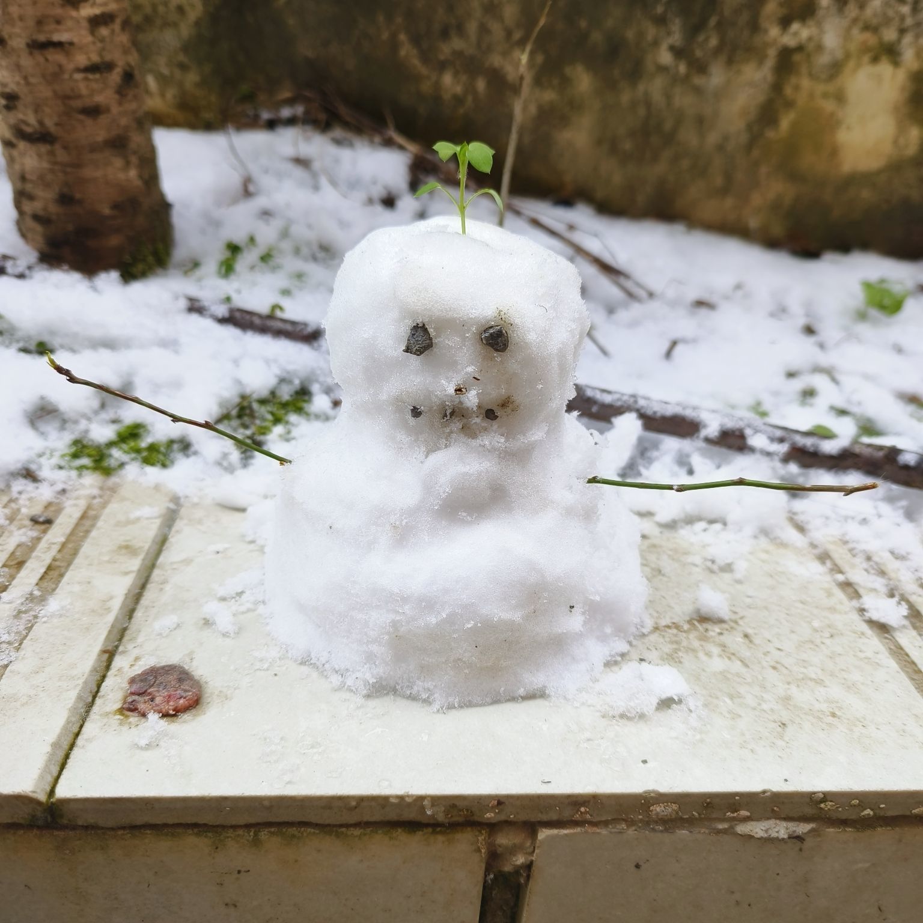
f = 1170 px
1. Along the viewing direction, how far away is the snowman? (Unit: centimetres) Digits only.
51.4
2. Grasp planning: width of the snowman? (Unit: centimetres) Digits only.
14.7
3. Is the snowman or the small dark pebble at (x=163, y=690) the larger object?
snowman
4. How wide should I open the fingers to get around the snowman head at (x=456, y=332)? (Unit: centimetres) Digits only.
10.9
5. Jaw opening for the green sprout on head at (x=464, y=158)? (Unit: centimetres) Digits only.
4.1
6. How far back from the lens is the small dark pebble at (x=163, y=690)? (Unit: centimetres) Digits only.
52.6
